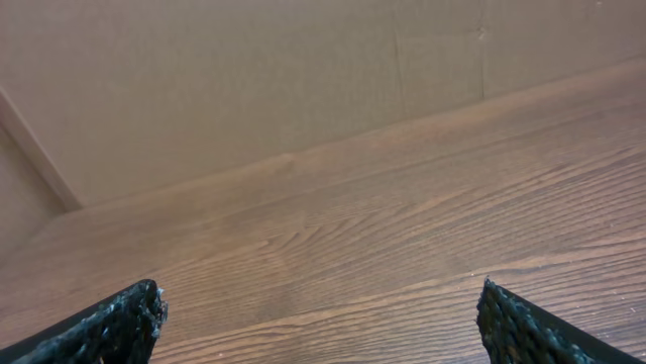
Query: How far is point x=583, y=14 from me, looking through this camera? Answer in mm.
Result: It's about 551mm away.
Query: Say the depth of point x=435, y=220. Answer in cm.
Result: 36.2cm.
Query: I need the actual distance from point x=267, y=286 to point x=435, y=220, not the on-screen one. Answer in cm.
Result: About 19.4cm apart.
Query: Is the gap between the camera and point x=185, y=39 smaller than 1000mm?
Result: yes
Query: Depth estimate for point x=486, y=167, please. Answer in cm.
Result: It's roughly 42.3cm from the lens.
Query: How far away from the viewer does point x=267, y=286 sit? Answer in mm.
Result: Close to 343mm.
